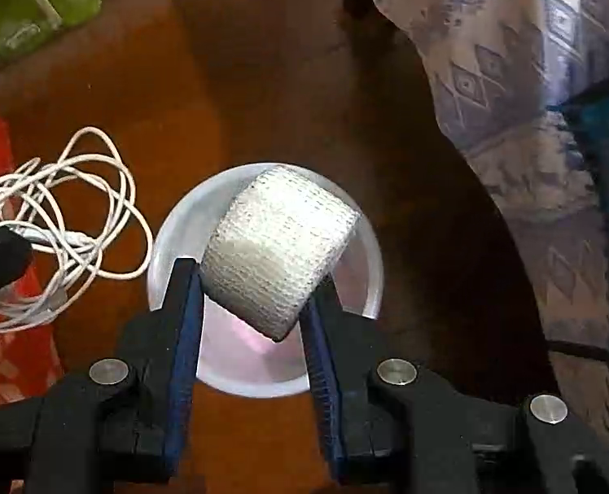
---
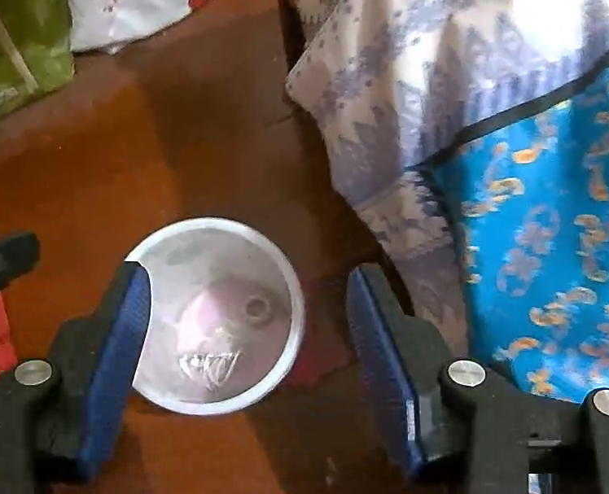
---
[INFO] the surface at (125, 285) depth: 0.107m
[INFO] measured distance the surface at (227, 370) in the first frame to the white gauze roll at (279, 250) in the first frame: 0.333m
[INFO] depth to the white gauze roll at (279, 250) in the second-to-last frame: 0.104m
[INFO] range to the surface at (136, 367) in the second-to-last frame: 0.081m
